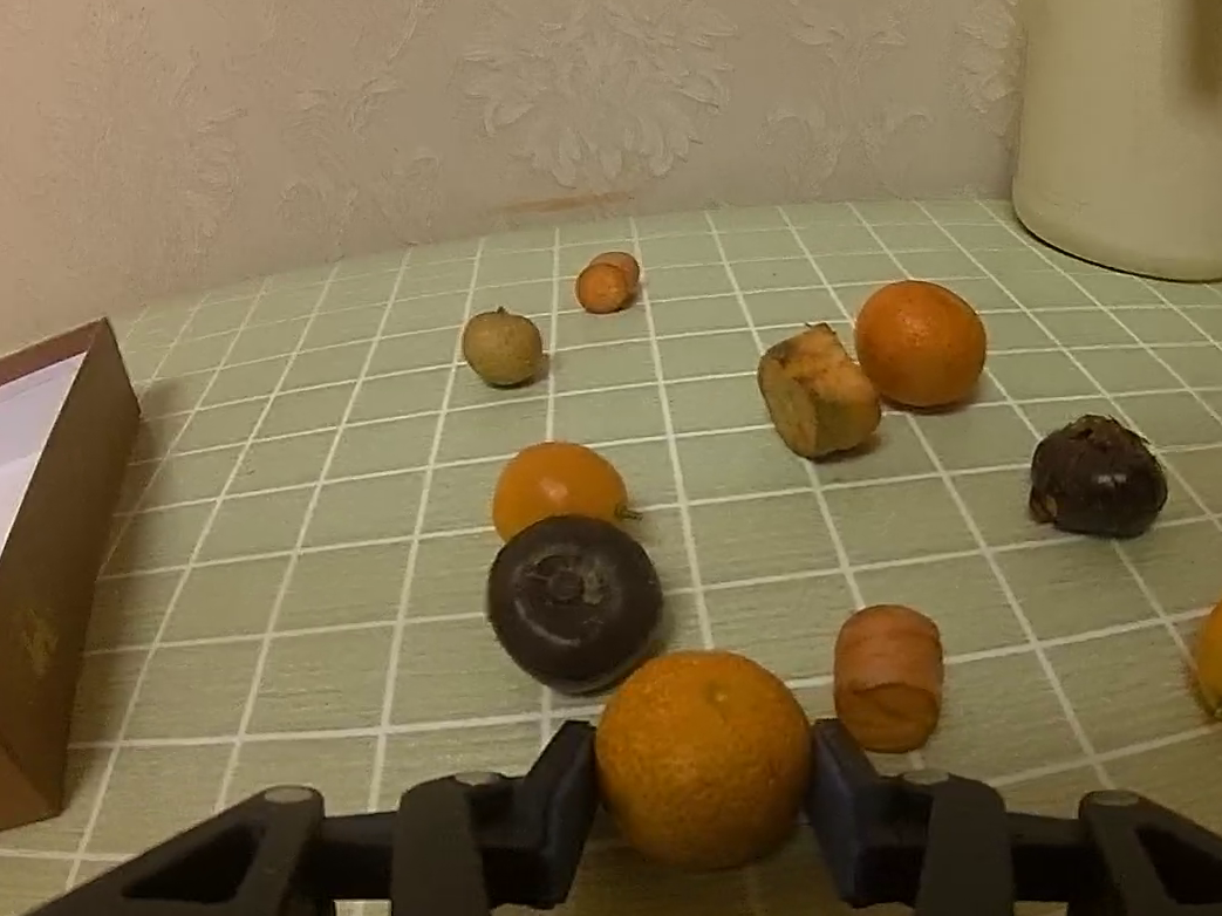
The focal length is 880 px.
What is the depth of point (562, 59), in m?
0.391
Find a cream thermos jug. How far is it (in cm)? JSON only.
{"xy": [1148, 91], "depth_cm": 30.4}
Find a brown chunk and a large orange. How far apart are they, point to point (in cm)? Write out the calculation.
Brown chunk: at (819, 390), depth ≈ 23.2 cm
Large orange: at (703, 759), depth ≈ 12.7 cm
Gap in the image plane ≈ 7.8 cm
Depth gap = 23.2 − 12.7 = 10.5 cm
Distance = √(gap in the image plane² + depth gap²) = √(7.8² + 10.5²) = 13.1 cm
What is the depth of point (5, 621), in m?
0.156
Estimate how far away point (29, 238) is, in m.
0.378
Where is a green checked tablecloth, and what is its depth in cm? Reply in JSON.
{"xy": [1078, 349], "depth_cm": 30.3}
